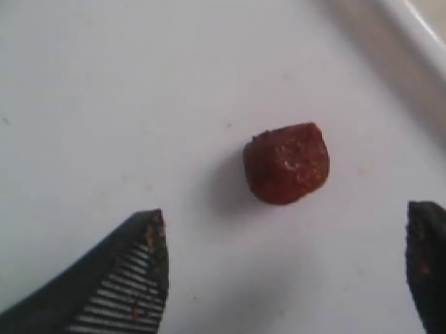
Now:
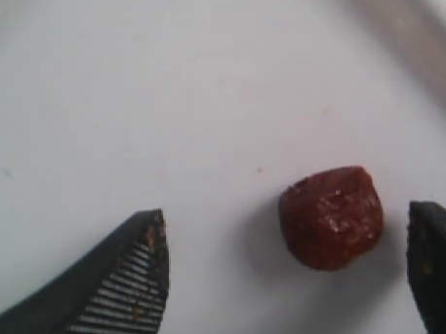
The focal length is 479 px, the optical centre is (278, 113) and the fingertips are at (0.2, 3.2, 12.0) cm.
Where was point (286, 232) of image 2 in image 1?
[248, 175]
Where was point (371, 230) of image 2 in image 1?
[319, 172]
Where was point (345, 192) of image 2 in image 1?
[299, 140]
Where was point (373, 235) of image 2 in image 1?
[321, 176]
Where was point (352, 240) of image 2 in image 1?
[304, 179]
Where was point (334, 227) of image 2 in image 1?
[289, 168]
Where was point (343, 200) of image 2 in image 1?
[297, 147]
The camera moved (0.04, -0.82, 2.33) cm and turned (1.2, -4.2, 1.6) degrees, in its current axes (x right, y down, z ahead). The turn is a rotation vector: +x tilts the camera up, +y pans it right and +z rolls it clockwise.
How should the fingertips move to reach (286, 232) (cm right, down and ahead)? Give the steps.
Match in image 1: (248, 175)
Lens distortion: small
Corrected for the turn = (248, 175) rotated by (-1.2, 4.2, -1.6) degrees = (285, 185)
Shift in y = 185 - 232 = -47 px
Pixels from centre = 185 - 113 = 72 px
Depth = (focal length × move down - pixels from centre × move ahead) / shift = (479 × (-0.82) - 72 × 2.33) / (-47) = (-392.78 - 167.76) / (-47) = -560.54 / (-47) = 11.9 cm
Right of the camera = (x - centre x) × depth / focal length = (286 - 278) × 11.9 / 479 = 0.2 cm
Down from the camera = (y - centre y) × depth / focal length = (232 - 113) × 11.9 / 479 = 3.0 cm
Offset = (right, down, depth) - fingertips = (0.2, 3.0, 11.9) - (0.2, 3.2, 12.0) = (0.0, -0.2, -0.1) cm
Is that point where the fingertips would close? yes
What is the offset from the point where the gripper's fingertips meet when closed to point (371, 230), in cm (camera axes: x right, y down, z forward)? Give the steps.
Match in image 1: (319, 172)
Lens distortion: small
Corrected for the turn = (319, 172) rotated by (-1.2, 4.2, -1.6) degrees = (357, 181)
Shift in y = 181 - 230 = -49 px
Pixels from centre = 181 - 113 = 68 px
Depth = (focal length × move down - pixels from centre × move ahead) / shift = (479 × (-0.82) - 68 × 2.33) / (-49) = (-392.78 - 158.44) / (-49) = -551.22 / (-49) = 11.2 cm
Right of the camera = (x - centre x) × depth / focal length = (371 - 278) × 11.2 / 479 = 2.2 cm
Down from the camera = (y - centre y) × depth / focal length = (230 - 113) × 11.2 / 479 = 2.7 cm
Offset = (right, down, depth) - fingertips = (2.2, 2.7, 11.2) - (0.2, 3.2, 12.0) = (2.0, -0.5, -0.8) cm
Is that point where the fingertips would close? maybe
